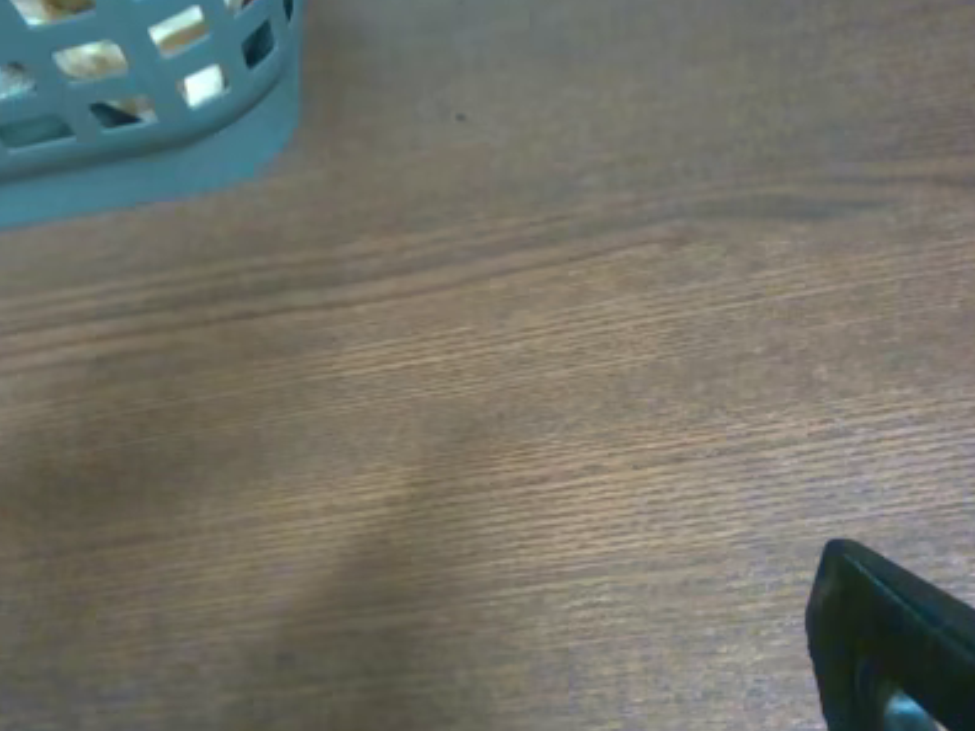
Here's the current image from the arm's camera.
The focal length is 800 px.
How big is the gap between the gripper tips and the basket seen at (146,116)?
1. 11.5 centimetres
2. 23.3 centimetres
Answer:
2
